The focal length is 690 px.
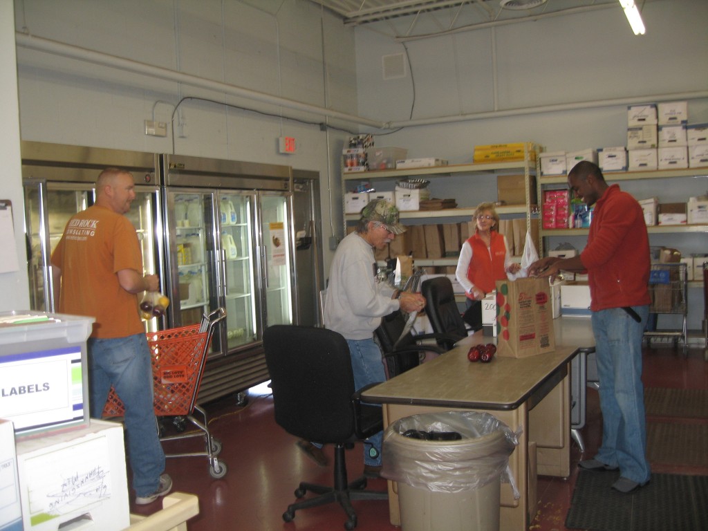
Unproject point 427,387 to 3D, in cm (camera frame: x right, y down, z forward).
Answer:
(33, 54, 305)

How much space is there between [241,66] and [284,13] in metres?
1.10

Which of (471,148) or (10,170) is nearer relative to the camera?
(10,170)

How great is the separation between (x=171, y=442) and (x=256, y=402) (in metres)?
1.17

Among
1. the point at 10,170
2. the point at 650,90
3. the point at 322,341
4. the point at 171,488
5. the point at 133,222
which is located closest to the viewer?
the point at 10,170

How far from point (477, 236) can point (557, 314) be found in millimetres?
1174

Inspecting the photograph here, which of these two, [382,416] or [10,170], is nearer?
[10,170]

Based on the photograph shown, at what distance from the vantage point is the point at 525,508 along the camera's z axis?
316 centimetres

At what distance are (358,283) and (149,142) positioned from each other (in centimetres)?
261

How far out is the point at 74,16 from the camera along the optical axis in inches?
189

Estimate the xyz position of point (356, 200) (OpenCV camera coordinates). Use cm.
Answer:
(3, -78, 826)

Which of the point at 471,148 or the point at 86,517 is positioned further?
the point at 471,148

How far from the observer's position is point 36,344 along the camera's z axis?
4.82 ft

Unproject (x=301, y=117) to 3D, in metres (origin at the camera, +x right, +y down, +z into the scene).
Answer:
(-0.59, -1.64, 7.62)

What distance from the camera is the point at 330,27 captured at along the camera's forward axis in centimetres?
841

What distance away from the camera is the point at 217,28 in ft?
20.9

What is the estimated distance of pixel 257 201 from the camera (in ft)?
21.0

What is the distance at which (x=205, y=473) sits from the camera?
4.34 metres

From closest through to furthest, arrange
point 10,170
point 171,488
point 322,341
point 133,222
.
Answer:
point 10,170
point 322,341
point 171,488
point 133,222

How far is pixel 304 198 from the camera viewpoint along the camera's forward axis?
7.88m

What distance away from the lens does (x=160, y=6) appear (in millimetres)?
5645

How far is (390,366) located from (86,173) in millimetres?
2438

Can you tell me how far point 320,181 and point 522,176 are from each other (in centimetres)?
231
